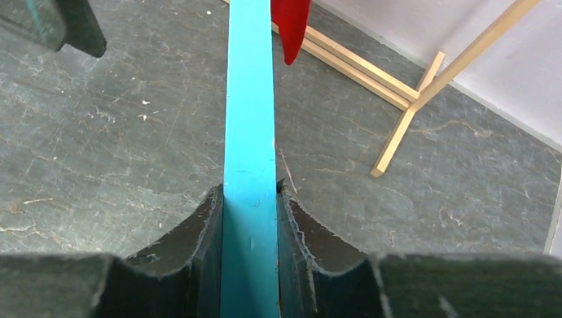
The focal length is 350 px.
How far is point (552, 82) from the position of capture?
1.857 feet

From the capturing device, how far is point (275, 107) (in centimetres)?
53.9

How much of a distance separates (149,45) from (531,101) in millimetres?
629

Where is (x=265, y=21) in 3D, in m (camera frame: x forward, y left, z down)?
(0.165, 0.008, -0.065)

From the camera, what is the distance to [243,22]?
0.538ft

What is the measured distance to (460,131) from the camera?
1.952 ft

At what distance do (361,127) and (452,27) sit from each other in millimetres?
223

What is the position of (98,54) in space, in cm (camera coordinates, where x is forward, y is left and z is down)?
(24.4, 13.2, -7.6)

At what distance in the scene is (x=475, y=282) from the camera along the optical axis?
34 mm

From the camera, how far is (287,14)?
0.432 meters

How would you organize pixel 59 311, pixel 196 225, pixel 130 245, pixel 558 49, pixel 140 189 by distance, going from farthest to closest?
1. pixel 558 49
2. pixel 140 189
3. pixel 130 245
4. pixel 196 225
5. pixel 59 311

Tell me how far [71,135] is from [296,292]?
0.486 metres

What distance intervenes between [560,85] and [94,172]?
69.3cm

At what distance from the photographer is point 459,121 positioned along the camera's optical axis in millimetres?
603

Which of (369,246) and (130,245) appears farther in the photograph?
(369,246)

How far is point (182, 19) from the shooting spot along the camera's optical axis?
570 mm

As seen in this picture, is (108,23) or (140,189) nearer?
(140,189)

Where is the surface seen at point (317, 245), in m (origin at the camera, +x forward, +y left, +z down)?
(0.084, -0.008, 0.020)

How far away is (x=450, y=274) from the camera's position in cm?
3.4

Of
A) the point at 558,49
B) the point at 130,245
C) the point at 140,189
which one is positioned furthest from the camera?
the point at 558,49

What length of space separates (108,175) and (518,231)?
0.591 m

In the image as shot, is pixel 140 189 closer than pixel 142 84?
Yes

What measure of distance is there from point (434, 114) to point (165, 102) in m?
0.431
